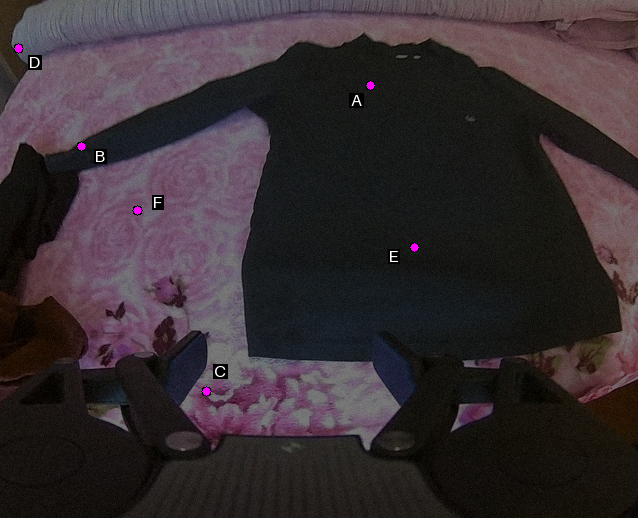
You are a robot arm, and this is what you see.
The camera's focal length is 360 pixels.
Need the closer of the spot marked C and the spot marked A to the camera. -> the spot marked C
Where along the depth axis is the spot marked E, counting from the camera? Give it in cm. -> approx. 43.9 cm
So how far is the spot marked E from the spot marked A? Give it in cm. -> approx. 32.4 cm
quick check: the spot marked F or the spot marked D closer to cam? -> the spot marked F
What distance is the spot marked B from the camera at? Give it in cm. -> approx. 51.3 cm
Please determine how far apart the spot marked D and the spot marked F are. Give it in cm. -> approx. 87.4 cm
